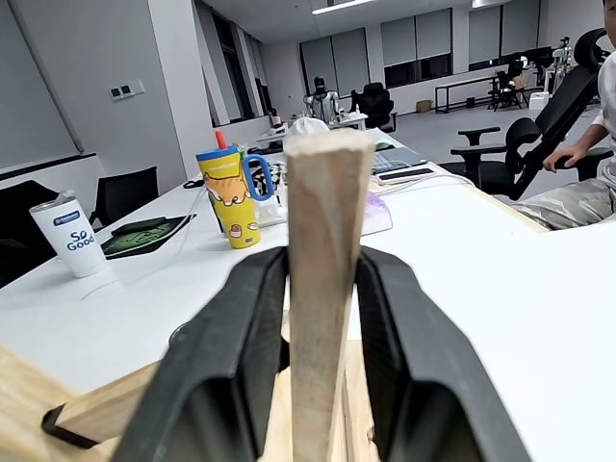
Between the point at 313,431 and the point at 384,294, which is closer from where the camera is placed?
the point at 384,294

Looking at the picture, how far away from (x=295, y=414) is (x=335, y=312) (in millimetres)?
55

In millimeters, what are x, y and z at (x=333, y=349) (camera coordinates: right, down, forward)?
(7, 39, 108)

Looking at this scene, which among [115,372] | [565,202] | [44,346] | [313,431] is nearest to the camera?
[313,431]

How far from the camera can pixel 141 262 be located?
680 millimetres

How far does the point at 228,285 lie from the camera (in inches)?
2.89

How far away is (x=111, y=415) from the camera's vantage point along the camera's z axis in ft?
0.51

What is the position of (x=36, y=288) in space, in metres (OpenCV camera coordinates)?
(-0.622, 0.098, 0.653)

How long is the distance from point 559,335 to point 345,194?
320mm

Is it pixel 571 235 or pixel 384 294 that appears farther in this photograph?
pixel 571 235

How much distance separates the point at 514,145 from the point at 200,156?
4.975 feet

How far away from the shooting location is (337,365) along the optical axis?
11.1 cm

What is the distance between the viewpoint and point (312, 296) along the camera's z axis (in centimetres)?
9.7

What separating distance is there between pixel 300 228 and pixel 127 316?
50.2 centimetres

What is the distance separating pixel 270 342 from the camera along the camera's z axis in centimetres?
7.8

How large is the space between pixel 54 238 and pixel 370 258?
77.9cm

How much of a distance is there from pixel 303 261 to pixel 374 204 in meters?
0.49

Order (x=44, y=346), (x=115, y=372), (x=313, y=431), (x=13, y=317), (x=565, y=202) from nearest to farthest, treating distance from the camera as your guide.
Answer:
1. (x=313, y=431)
2. (x=115, y=372)
3. (x=44, y=346)
4. (x=13, y=317)
5. (x=565, y=202)

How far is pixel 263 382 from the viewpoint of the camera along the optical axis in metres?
0.07

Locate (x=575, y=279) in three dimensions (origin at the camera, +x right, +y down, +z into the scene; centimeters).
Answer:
(30.8, 4.1, 34.5)

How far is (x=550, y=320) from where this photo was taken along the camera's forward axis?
29.9 cm

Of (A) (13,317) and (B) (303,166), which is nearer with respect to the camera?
(B) (303,166)

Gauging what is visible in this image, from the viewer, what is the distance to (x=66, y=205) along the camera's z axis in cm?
61.6
